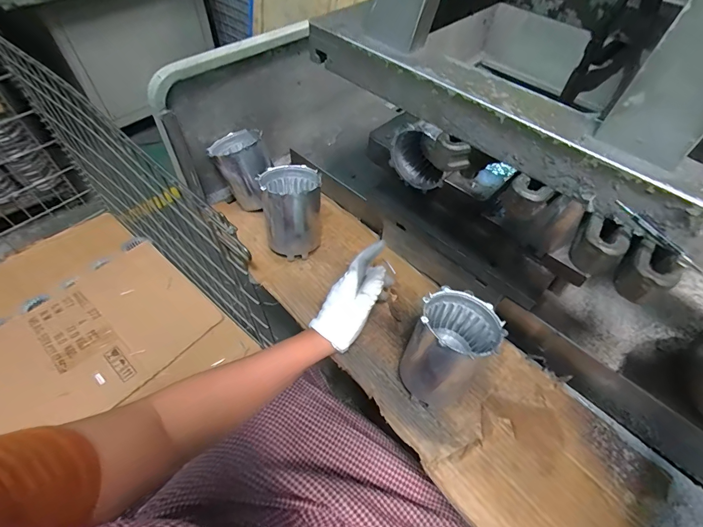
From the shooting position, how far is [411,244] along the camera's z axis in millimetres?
561

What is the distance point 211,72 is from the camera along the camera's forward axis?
1.762 feet

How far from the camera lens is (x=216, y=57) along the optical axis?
521 millimetres

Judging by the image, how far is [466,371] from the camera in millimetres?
420

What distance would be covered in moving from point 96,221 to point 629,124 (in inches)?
59.87

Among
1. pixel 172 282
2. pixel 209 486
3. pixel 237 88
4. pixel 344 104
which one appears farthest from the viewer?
pixel 172 282

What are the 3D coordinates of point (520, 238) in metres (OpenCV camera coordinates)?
(0.229, -0.034, 0.489)

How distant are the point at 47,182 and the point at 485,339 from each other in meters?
1.730

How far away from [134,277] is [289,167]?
0.679 meters

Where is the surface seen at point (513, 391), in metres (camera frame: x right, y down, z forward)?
(0.213, 0.168, 0.475)

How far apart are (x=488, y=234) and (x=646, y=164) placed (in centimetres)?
25.9

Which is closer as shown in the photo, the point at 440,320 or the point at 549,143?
the point at 549,143

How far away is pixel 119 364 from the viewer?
86.8cm

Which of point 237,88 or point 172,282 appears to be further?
point 172,282

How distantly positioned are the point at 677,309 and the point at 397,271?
0.389 m

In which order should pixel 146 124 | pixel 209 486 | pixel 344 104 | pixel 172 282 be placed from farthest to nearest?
pixel 146 124, pixel 172 282, pixel 344 104, pixel 209 486

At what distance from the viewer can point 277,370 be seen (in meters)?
0.439

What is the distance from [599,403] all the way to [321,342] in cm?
38.6

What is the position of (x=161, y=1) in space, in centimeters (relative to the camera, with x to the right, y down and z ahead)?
(-80.0, -110.2, 152.2)

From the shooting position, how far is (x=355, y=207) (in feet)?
2.101

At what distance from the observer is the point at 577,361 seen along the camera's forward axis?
503mm

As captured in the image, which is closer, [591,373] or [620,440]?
[620,440]

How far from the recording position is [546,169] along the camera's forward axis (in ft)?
0.949
